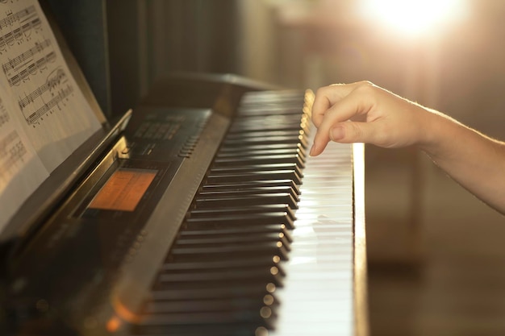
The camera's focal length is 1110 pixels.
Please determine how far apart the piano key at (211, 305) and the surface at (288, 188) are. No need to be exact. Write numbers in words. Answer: twenty-three centimetres
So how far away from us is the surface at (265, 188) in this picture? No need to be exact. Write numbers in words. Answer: ninety-seven centimetres
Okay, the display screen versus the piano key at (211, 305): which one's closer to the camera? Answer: the piano key
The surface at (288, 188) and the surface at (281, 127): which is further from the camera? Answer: the surface at (281, 127)
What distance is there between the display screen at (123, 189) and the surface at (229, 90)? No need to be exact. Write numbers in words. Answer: thirty-seven centimetres
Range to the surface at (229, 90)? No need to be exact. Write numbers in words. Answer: one hundred twenty-seven centimetres
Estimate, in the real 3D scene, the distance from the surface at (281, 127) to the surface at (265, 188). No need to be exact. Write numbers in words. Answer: twenty-one centimetres
